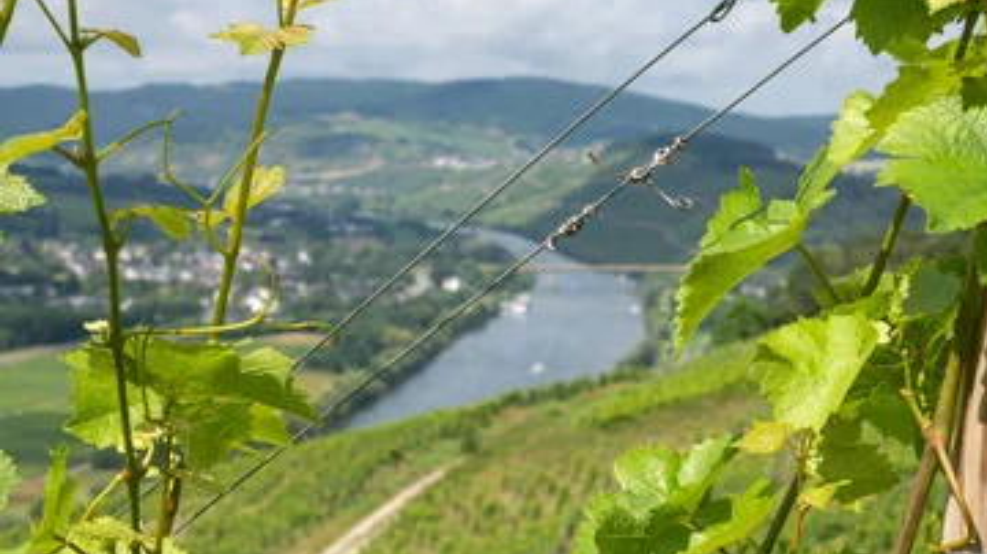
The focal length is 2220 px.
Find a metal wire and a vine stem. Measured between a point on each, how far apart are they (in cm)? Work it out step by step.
Metal wire: at (516, 264), depth ≈ 96.1 cm
Vine stem: at (796, 484), depth ≈ 93.8 cm
Offset across the image ≈ 15.1 cm
Depth offset = 96.1 - 93.8 = 2.3 cm
Straight-line distance = √(offset across the image² + depth offset²) = √(15.1² + 2.3²) = 15.3 cm
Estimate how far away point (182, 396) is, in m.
0.934
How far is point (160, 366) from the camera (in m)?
0.931
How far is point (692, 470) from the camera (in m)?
0.951
